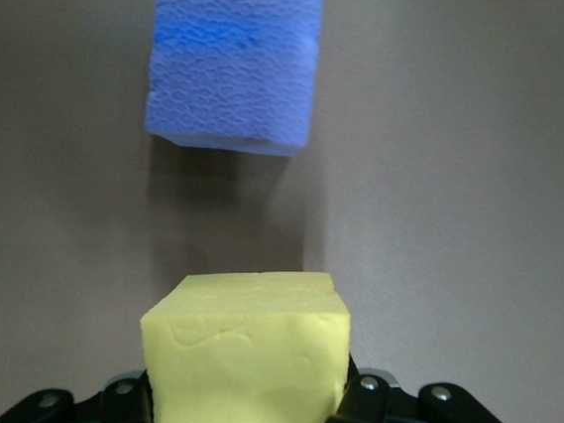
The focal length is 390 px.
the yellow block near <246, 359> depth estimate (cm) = 11
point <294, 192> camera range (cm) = 20
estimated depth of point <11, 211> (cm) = 20
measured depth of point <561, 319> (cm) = 21
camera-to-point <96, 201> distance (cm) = 20
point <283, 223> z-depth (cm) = 20
